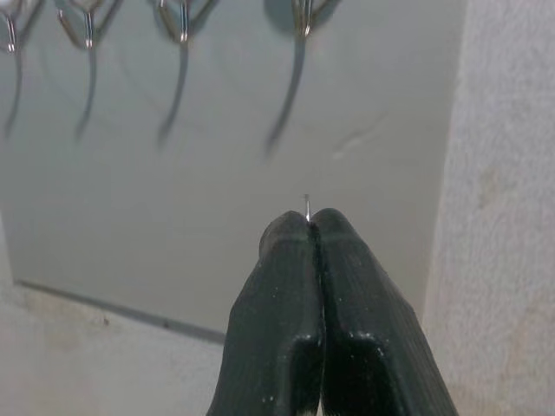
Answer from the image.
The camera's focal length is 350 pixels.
What's the range from the camera to pixel x=299, y=76 (millimeters)? Number only.
151
Seen from the camera, which is farther off, pixel x=513, y=361 or pixel x=47, y=273?
pixel x=47, y=273
Does the camera see pixel x=69, y=333 from a shorter distance than pixel x=464, y=380?
No
Compute the depth of pixel x=388, y=208 in camera coordinates. Give it in millimeters. Number only.
151
Estimate how far pixel x=69, y=333 lies from pixel x=299, y=76 in the physical scene. Give it in millimeters. Number only.
243
Compute the depth of pixel x=388, y=179 in camera coordinates. Give it in millimeters. Number only.
148
Could you work out the distance between pixel x=513, y=361 and pixel x=47, y=273 (millimeters)? Number only.
279
What's the 3D distance pixel x=388, y=208 to pixel x=388, y=179 (millimeters)? Number only.
12
